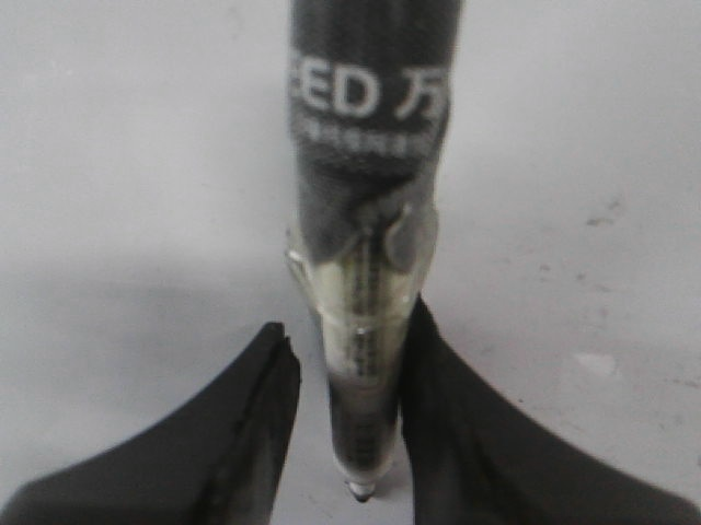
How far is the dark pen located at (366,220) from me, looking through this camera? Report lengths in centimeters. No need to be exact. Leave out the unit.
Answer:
8
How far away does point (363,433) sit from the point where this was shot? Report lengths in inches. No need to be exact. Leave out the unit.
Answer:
4
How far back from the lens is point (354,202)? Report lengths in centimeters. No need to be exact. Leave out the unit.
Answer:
8
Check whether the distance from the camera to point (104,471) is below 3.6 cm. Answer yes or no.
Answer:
no
